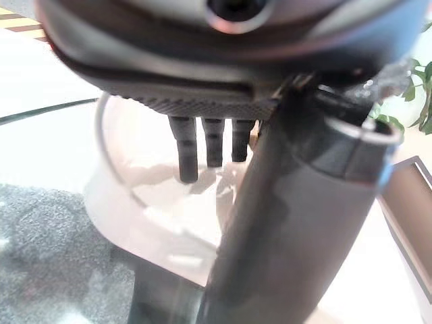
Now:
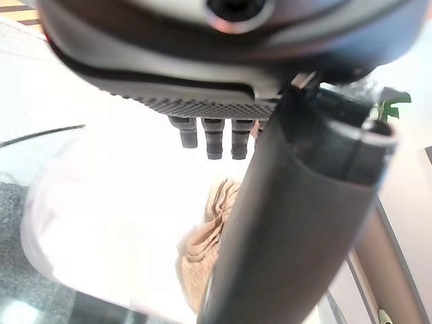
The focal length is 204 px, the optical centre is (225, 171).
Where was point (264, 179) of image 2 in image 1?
on the gripper
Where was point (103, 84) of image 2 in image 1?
on the gripper
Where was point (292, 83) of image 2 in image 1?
on the gripper
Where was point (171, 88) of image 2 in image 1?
on the gripper
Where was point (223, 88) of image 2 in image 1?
on the gripper
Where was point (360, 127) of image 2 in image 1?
on the gripper
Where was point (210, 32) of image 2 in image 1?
on the gripper
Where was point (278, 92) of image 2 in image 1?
on the gripper
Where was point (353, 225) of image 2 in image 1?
on the gripper
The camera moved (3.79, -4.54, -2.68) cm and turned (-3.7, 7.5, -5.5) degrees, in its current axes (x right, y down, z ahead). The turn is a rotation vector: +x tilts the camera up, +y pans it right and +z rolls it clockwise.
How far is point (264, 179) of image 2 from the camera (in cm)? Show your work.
Match in image 1: it moves with the camera, so can't triangulate
Depth ≈ 6.8 cm
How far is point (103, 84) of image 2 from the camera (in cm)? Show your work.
Match in image 1: it moves with the camera, so can't triangulate
Depth ≈ 6.1 cm
